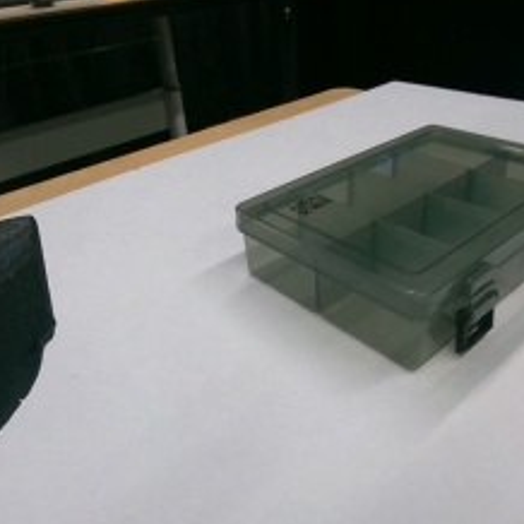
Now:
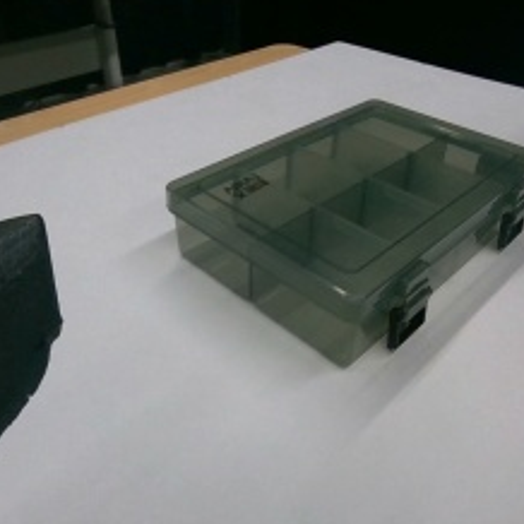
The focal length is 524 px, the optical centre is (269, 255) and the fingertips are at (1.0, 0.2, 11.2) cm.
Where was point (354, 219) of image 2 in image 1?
[416, 229]
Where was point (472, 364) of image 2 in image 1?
out of view
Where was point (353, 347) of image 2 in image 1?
[421, 351]
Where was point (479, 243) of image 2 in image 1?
out of view
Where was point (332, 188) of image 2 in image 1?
[394, 203]
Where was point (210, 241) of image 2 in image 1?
[279, 258]
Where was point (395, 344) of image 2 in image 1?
[463, 348]
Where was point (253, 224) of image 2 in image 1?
[319, 236]
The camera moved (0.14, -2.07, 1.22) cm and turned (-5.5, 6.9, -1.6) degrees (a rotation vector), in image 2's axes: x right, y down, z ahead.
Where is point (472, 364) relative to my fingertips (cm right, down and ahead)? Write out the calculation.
Match in image 1: out of view, so can't triangulate
Estimated depth ≈ 24.8 cm
Right of the camera = (x - centre x) · depth / focal length = (472 - 269) · 24.8 / 524 = 9.6 cm
Down from the camera = (y - centre y) · depth / focal length = (364 - 255) · 24.8 / 524 = 5.2 cm
Offset = (right, down, depth) - fingertips = (9.6, 5.2, 24.8) - (1.0, 0.2, 11.2) = (8.6, 5.0, 13.6) cm
If I closed now, would that point be between the fingertips? no
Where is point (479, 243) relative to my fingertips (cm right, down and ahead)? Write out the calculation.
Match in image 1: out of view, so can't triangulate
Estimated depth ≈ 30.7 cm
Right of the camera = (x - centre x) · depth / focal length = (479 - 269) · 30.7 / 524 = 12.3 cm
Down from the camera = (y - centre y) · depth / focal length = (243 - 255) · 30.7 / 524 = -0.7 cm
Offset = (right, down, depth) - fingertips = (12.3, -0.7, 30.7) - (1.0, 0.2, 11.2) = (11.3, -0.9, 19.5) cm
If I closed now, would that point be between the fingertips? no
